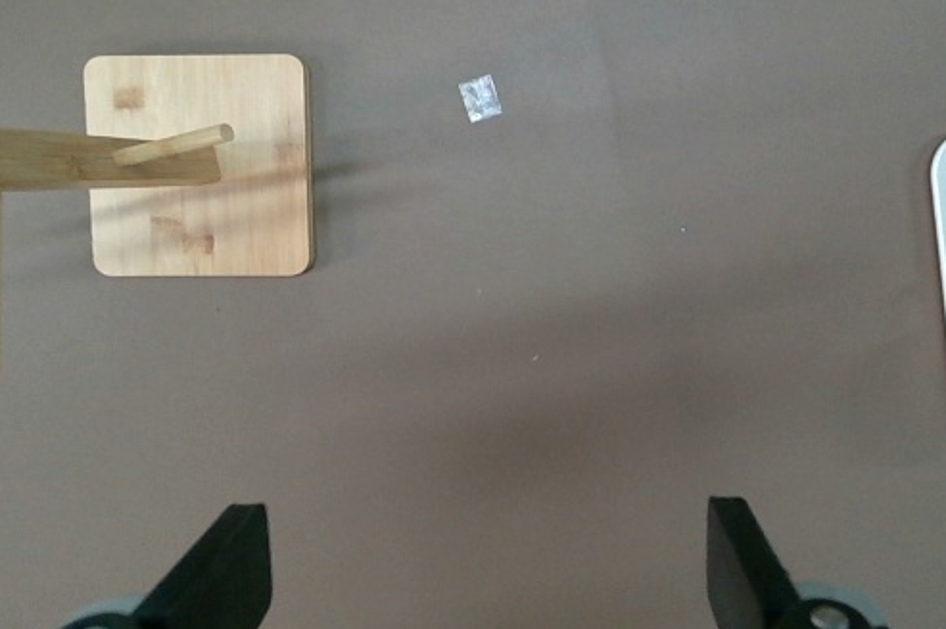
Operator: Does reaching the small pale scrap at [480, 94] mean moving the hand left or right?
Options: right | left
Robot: left
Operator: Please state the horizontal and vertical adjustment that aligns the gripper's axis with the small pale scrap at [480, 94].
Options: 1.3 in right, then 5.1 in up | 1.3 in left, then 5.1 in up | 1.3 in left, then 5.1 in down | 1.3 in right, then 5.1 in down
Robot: 1.3 in left, then 5.1 in up
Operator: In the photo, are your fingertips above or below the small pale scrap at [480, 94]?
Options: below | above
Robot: below
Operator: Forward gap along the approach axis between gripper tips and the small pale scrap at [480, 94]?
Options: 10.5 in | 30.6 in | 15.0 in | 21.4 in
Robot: 15.0 in
